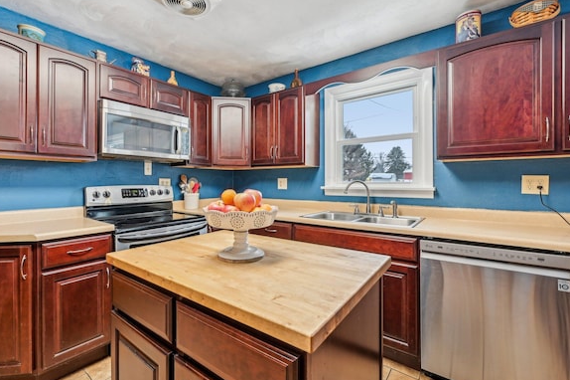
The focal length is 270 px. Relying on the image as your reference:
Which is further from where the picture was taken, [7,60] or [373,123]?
[373,123]

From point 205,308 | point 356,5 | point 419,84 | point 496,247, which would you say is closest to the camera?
point 205,308

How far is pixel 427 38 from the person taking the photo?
2.33 m

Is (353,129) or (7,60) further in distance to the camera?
(353,129)

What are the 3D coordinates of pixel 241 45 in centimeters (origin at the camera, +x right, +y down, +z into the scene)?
(-40, -133, 247)

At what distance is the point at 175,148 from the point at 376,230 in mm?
1929

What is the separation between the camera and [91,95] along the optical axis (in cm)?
205

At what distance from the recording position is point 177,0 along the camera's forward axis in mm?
1792

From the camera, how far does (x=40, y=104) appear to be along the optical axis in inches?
70.9

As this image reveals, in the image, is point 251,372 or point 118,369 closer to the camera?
point 251,372

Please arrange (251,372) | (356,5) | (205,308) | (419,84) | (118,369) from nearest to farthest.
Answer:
(251,372), (205,308), (118,369), (356,5), (419,84)

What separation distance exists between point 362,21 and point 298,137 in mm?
1102

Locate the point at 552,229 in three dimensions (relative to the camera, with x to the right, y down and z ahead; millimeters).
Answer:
(1628, 237, 1761)

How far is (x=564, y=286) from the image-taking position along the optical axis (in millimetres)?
1373

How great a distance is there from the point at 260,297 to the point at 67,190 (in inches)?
90.6

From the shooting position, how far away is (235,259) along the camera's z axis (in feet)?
3.30

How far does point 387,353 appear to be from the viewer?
195cm

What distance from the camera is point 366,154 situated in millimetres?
2738

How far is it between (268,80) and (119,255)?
2.82 m

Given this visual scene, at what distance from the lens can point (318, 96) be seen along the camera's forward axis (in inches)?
115

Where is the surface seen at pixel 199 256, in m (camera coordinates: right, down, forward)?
(-0.35, 0.26, 1.09)

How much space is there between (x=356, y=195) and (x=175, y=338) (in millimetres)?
2144

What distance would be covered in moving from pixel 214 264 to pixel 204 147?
7.19 feet
